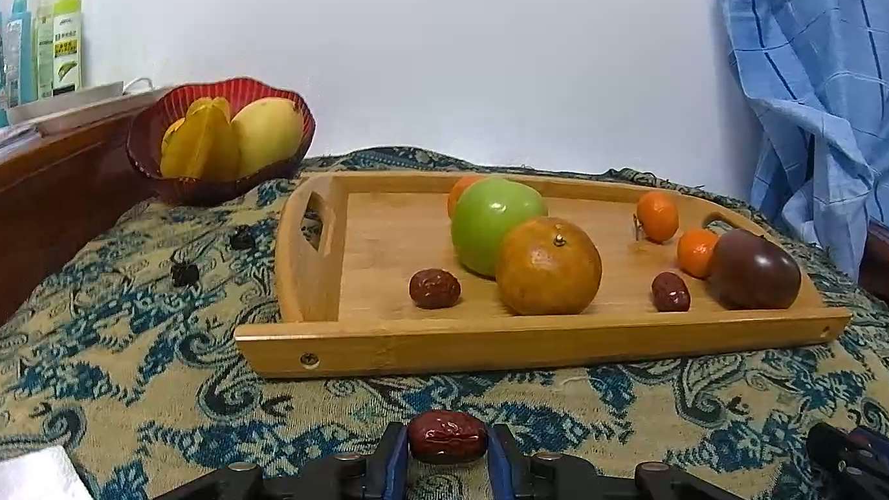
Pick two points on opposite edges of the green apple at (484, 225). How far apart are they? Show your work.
Actual size ≈ 5.9 cm
Edges: (458, 257), (521, 183)
Apparent size = √((521 − 458)² + (257 − 183)²) = 97 px
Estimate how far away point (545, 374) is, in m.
0.232
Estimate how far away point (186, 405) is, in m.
0.194
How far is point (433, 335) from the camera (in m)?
0.209
